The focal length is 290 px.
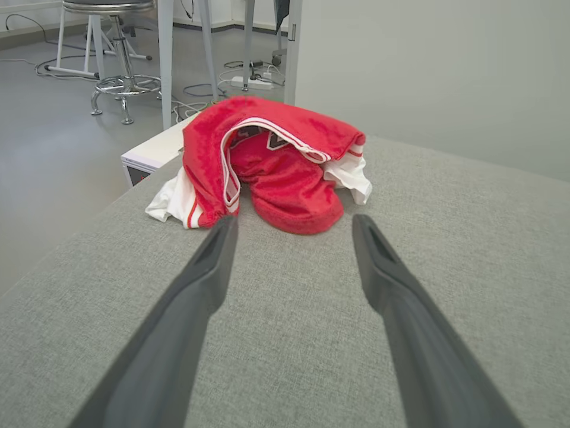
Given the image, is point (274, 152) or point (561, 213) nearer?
point (274, 152)

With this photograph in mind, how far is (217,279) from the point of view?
3.15 inches

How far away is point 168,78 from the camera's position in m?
0.991

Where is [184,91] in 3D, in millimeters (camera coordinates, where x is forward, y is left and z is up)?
(1537, 546, 669)

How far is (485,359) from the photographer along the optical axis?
0.190 metres

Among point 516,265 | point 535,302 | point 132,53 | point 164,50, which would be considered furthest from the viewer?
point 132,53

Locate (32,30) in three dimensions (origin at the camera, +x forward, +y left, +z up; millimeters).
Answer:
(2086, 1979, 1434)

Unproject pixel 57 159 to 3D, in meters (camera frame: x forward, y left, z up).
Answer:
(1.022, 0.833, 0.202)

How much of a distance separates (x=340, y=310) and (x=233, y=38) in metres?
2.897

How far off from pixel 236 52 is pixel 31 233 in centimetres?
195.5

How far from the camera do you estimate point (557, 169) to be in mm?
564

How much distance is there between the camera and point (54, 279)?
0.770 feet

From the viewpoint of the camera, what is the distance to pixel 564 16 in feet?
1.404

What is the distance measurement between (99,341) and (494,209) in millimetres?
376

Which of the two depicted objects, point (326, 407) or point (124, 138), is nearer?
point (326, 407)

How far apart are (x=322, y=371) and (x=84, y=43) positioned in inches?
107.75

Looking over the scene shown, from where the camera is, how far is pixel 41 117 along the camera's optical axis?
126.0cm

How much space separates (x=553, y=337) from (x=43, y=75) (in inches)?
95.57

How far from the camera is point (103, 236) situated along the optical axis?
0.268m

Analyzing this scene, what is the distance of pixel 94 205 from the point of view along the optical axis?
84.9 centimetres

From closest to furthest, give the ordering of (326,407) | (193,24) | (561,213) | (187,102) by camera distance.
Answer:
(326,407)
(561,213)
(187,102)
(193,24)

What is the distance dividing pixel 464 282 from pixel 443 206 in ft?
0.320
